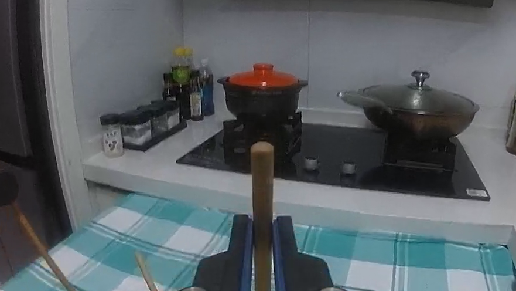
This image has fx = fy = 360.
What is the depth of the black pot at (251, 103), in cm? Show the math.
Physical span: about 19.5 cm
Opposite edges: (225, 99), (297, 101)
Span in the image = sqrt((297 - 225)^2 + (101 - 99)^2) = 72 px
Depth = focal length * physical span / span in the image = 360 * 19.5 / 72 = 97.5 cm
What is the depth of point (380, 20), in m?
1.080
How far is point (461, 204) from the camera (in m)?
0.654
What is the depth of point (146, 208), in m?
0.762
